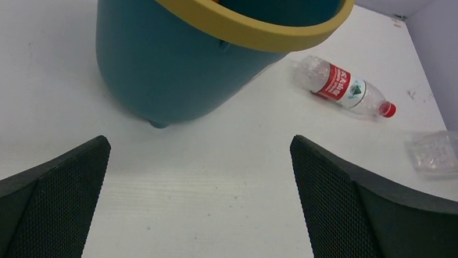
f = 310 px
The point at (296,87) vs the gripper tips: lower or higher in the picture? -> higher
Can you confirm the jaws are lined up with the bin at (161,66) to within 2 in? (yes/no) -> no
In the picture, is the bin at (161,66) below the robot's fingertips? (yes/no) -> no
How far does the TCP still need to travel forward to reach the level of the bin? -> about 5 in
